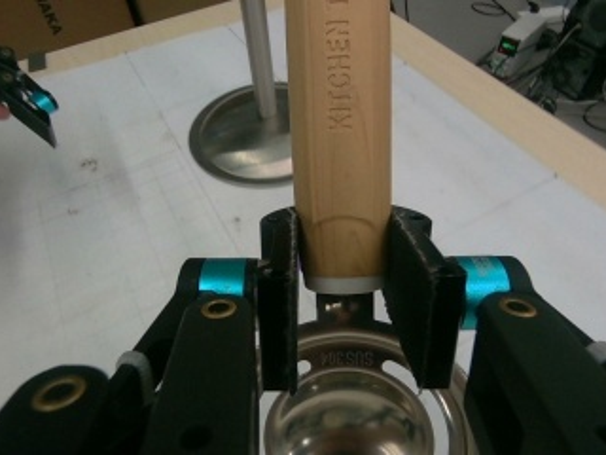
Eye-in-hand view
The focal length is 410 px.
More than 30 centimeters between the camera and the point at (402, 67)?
yes

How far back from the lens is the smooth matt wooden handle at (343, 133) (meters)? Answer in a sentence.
Seen from the camera, the smooth matt wooden handle at (343, 133) lies at a depth of 0.096 meters.

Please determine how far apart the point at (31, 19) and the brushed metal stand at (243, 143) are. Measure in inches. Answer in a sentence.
The segment joining the point at (31, 19) and the brushed metal stand at (243, 143) has a length of 66.6 inches.

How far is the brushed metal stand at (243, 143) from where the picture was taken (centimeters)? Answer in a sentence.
Seen from the camera, the brushed metal stand at (243, 143) lies at a depth of 36.4 centimeters.

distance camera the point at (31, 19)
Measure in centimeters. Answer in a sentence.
The point at (31, 19) has a depth from the camera of 154.3 centimeters.

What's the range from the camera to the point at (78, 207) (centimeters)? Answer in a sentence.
Looking through the camera, the point at (78, 207) is about 33.4 centimeters away.

